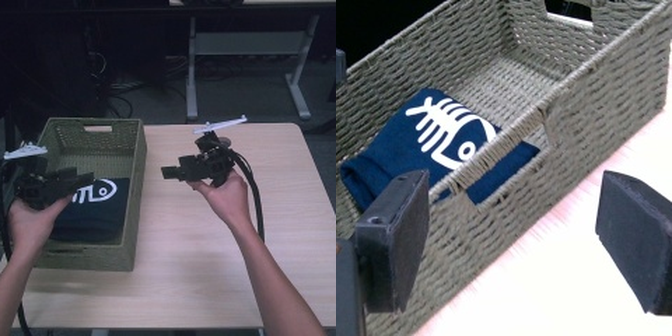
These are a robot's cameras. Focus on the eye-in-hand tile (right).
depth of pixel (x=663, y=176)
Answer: 29.6 centimeters.
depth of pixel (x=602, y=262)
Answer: 26.5 centimeters.
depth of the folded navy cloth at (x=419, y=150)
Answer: 34.8 centimeters.
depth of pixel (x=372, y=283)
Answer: 6.8 centimeters.
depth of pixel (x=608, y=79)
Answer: 26.2 centimeters.
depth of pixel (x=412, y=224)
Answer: 7.9 centimeters.
